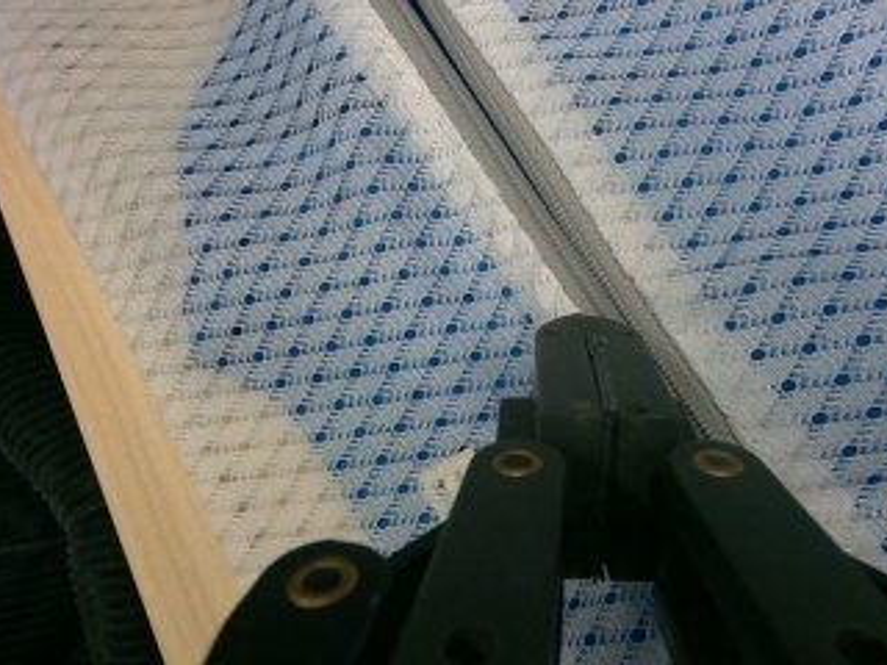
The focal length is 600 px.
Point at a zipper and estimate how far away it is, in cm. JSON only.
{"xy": [528, 178], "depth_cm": 12.6}
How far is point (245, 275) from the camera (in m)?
0.130
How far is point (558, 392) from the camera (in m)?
0.081
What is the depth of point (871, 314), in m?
0.111
